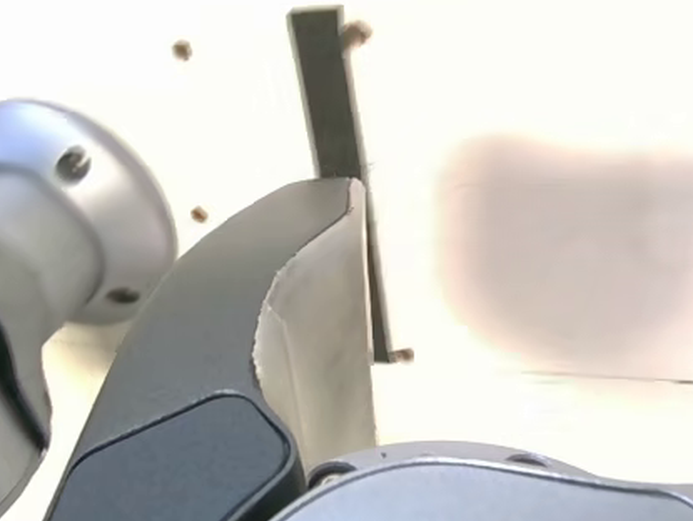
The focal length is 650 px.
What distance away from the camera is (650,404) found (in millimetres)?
265

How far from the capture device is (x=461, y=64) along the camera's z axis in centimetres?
20.9

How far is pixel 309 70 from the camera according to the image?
0.221 metres

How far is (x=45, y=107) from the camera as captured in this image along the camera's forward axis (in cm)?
24.6

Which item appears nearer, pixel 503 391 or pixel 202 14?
pixel 202 14

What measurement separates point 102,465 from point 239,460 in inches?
0.59

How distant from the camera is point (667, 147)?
20.8cm

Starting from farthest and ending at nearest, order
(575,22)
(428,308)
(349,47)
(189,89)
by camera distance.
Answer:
(428,308) → (189,89) → (349,47) → (575,22)

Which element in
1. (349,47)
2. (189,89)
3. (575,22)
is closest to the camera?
(575,22)

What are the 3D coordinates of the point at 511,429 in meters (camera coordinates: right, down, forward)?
(0.073, 0.075, 0.289)

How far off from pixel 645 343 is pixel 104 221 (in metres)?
0.214

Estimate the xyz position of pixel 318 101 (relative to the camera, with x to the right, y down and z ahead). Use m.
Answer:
(-0.010, -0.056, 0.227)

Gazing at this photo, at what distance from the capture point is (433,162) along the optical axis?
9.04 inches

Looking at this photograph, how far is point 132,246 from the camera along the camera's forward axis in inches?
10.35

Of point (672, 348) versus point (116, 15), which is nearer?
point (116, 15)

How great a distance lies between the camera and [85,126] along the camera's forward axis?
24.7 centimetres

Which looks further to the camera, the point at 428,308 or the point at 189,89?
the point at 428,308

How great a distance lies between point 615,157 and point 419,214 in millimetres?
70

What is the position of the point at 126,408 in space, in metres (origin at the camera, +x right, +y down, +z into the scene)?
(-0.025, 0.017, 0.075)

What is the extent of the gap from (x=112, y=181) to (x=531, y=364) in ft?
0.598

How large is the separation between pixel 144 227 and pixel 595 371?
190mm

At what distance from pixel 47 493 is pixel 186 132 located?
28.6 cm

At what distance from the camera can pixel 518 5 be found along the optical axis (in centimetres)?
19.5
